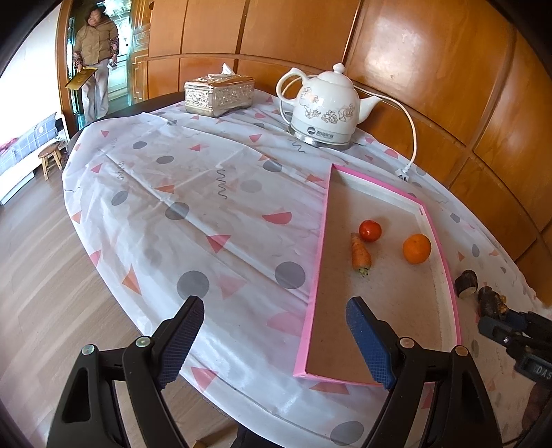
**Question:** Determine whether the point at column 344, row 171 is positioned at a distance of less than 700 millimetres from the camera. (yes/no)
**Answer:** Yes.

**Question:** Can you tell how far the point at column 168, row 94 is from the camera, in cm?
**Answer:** About 58.5 centimetres.

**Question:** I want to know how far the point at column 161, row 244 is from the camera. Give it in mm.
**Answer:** About 199 millimetres.

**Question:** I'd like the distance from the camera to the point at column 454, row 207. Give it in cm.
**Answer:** About 38.1 centimetres.

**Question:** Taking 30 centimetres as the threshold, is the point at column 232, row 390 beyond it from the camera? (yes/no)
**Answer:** No.

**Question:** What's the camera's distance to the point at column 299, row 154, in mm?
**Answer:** About 360 millimetres.

